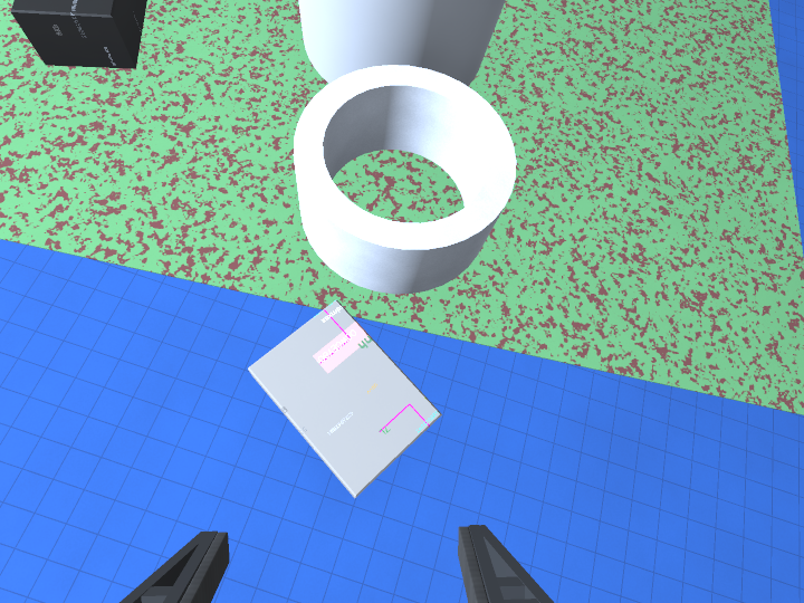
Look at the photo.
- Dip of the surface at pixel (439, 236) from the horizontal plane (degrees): 0 deg
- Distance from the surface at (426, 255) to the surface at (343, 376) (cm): 6.3 cm
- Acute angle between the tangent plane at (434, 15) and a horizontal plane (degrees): 88 deg
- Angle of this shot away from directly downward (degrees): 23 deg
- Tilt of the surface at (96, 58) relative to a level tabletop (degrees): 90 deg
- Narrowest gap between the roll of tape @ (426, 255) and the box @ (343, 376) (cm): 1.7 cm
